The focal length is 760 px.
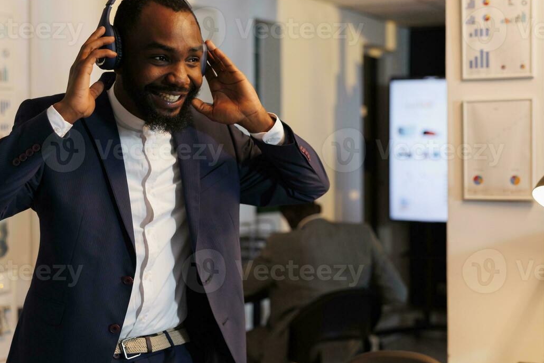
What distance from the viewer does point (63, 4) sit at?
12.9ft

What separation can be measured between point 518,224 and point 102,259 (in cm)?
157

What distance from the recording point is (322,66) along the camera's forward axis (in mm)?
6283

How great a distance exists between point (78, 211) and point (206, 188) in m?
0.33

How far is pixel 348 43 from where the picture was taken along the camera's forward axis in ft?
21.9

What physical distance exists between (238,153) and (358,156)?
5.07 meters

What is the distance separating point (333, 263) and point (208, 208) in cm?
241

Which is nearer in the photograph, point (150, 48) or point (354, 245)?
point (150, 48)

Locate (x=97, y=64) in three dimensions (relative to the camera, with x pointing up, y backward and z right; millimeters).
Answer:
(271, -1738, -402)

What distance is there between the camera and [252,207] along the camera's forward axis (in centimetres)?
543

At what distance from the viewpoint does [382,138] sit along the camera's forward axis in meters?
7.59

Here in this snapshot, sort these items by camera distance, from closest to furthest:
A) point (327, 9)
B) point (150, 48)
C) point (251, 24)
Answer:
point (150, 48), point (251, 24), point (327, 9)

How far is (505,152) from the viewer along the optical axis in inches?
105

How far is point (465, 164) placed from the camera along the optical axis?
274cm

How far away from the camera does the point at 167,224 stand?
1.84 metres

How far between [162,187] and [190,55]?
1.11ft

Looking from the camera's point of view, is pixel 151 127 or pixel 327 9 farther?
pixel 327 9

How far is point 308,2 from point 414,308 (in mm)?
3239

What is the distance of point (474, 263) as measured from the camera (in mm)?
2746

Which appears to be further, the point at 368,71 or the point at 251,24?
the point at 368,71

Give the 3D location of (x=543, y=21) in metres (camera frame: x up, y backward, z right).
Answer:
(0.55, -2.63, 0.93)

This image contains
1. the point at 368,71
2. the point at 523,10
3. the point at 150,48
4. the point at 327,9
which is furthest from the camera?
the point at 368,71

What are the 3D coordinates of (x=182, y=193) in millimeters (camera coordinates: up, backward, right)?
(-28, -1855, -219)
